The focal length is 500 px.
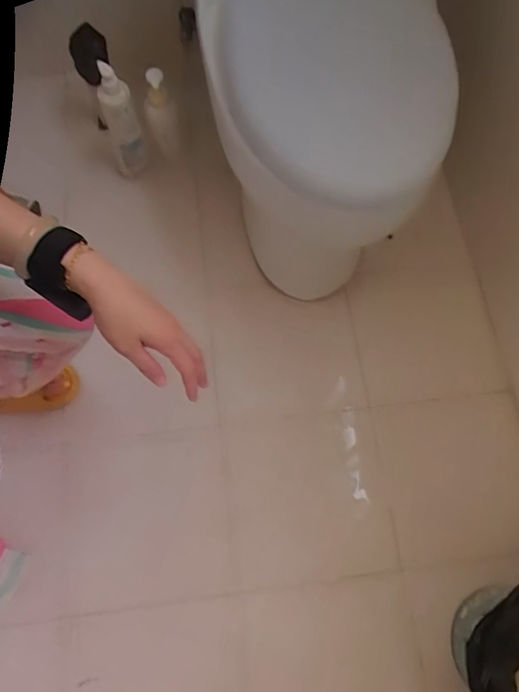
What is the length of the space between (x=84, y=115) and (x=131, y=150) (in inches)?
11.78

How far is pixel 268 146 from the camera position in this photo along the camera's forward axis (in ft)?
2.244

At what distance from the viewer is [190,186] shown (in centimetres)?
107.8

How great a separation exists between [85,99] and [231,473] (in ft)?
2.896

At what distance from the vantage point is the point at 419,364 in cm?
120.5

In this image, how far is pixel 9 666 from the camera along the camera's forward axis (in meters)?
0.803

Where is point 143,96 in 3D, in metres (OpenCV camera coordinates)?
(-0.232, -0.499, 0.997)

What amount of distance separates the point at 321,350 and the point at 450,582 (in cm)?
48.1

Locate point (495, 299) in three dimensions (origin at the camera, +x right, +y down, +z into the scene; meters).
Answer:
(0.495, -0.096, 1.046)

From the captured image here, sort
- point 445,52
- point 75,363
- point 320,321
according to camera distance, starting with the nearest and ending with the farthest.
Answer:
point 445,52 < point 75,363 < point 320,321

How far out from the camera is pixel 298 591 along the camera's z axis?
875 mm

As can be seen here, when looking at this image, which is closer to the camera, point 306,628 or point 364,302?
point 306,628

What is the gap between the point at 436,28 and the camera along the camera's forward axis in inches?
25.73

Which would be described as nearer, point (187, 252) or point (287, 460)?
point (287, 460)

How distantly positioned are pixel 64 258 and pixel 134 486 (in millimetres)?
567

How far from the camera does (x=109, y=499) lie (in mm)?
901

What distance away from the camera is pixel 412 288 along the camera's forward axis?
3.835 feet

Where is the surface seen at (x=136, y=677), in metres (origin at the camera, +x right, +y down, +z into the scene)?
(-0.205, 0.549, 0.828)

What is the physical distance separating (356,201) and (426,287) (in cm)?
55.2

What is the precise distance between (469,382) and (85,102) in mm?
1072

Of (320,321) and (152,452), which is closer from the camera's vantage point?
(152,452)

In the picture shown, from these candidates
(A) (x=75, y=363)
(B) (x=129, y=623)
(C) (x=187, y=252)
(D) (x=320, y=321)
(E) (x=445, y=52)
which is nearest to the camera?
(E) (x=445, y=52)

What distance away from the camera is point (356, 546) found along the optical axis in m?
0.884
